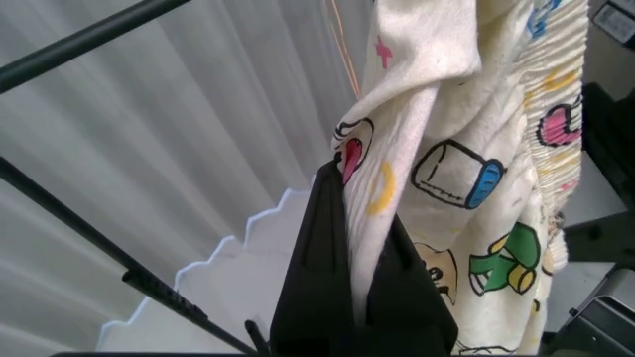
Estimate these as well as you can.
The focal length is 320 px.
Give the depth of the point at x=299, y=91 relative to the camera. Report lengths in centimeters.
Close to 136.1 cm.
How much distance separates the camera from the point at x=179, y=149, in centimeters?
Depth: 120.3 cm.
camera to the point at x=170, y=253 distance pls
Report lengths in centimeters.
The depth is 141.7 cm.
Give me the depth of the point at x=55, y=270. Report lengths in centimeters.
About 114.9 cm.
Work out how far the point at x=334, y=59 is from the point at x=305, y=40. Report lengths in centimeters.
17.8 cm or so.
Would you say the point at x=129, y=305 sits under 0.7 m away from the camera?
No
